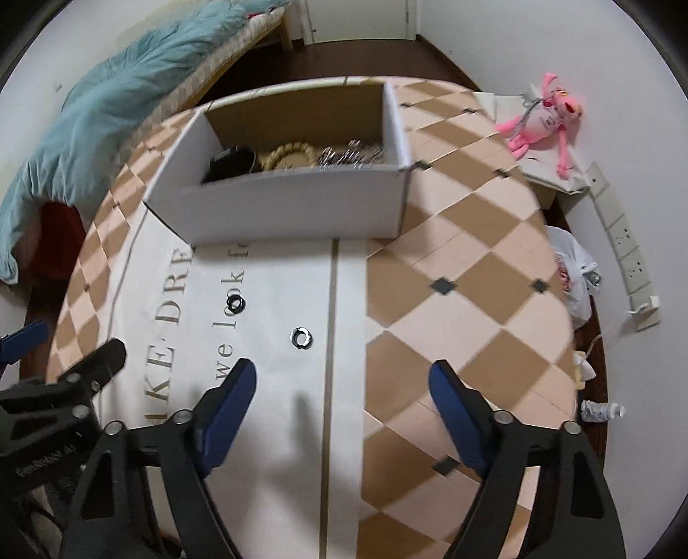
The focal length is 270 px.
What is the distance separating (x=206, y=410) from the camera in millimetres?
74

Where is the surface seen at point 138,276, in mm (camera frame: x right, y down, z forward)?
(-200, -16, 204)

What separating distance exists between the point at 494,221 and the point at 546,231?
5.7cm

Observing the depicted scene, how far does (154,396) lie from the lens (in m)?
0.16

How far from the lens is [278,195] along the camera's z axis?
148 mm

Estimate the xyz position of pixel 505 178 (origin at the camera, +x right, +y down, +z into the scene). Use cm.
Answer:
(15.9, -11.1, 20.5)

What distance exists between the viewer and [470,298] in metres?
0.17

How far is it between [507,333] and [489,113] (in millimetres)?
847

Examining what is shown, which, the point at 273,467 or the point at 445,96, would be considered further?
the point at 445,96

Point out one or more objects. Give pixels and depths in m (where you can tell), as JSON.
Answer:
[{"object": "white printed sheet", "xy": [275, 387], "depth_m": 0.159}, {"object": "silvery ring", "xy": [301, 336]}, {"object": "beige beaded bracelet", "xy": [288, 155]}, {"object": "dark ring", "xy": [235, 303]}, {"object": "white cardboard box", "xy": [297, 202], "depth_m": 0.155}, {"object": "tabletop", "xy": [465, 275], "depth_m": 0.174}]

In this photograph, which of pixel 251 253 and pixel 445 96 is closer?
pixel 251 253

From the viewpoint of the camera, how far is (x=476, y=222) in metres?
0.19

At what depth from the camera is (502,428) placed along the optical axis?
0.06 meters

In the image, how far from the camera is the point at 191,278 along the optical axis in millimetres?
195

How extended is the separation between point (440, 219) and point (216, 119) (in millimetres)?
228

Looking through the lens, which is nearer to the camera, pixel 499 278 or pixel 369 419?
pixel 369 419

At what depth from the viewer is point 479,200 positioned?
7.76 inches

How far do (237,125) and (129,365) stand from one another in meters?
0.24
